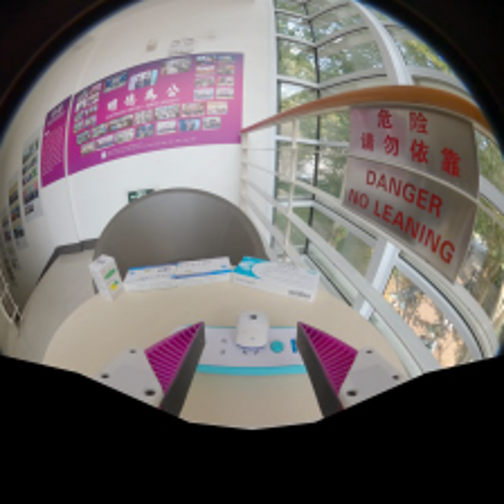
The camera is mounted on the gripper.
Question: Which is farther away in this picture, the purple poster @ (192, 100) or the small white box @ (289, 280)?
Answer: the purple poster

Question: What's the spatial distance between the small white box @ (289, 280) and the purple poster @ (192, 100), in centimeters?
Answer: 206.7 cm

